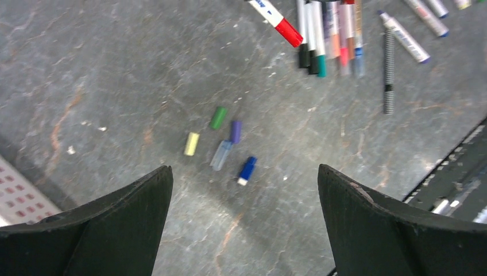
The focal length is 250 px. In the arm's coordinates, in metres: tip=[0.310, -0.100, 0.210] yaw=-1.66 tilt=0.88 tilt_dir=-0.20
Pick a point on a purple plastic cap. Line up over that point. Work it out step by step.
Purple plastic cap: pixel (237, 123)
Going straight down, the gripper lands at: (227, 151)
Error right in the image ≈ 0.014 m
Error up in the image ≈ 0.037 m
Image right, in the arm's axes = (cos(yaw), sin(yaw)) = (cos(-1.66), sin(-1.66)) = (-0.089, -0.996)
Image up, in the arm's axes = (-sin(yaw), cos(yaw)) = (0.996, -0.089)
Move = error right × image right + error up × image up = 0.014 × (-0.089, -0.996) + 0.037 × (0.996, -0.089) = (0.036, -0.017) m
New position = tip + move = (0.310, -0.100) + (0.036, -0.017) = (0.346, -0.117) m
Distance to move = √(0.036² + (-0.017)²) = 0.040 m
Lined up before moving (within 0.02 m)? 0.040 ≥ 0.02, so no
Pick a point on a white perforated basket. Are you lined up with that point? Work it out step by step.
White perforated basket: pixel (26, 206)
Going straight down, the gripper lands at: (227, 151)
Error right in the image ≈ -0.226 m
Error up in the image ≈ -0.055 m
Image right, in the arm's axes = (cos(yaw), sin(yaw)) = (cos(-1.66), sin(-1.66)) = (-0.089, -0.996)
Image up, in the arm's axes = (-sin(yaw), cos(yaw)) = (0.996, -0.089)
Move = error right × image right + error up × image up = -0.226 × (-0.089, -0.996) + (-0.055) × (0.996, -0.089) = (-0.035, 0.230) m
New position = tip + move = (0.310, -0.100) + (-0.035, 0.230) = (0.275, 0.130) m
Distance to move = √((-0.035)² + 0.230²) = 0.233 m
Lined up (within 0.02 m)? 0.233 ≥ 0.02, so no
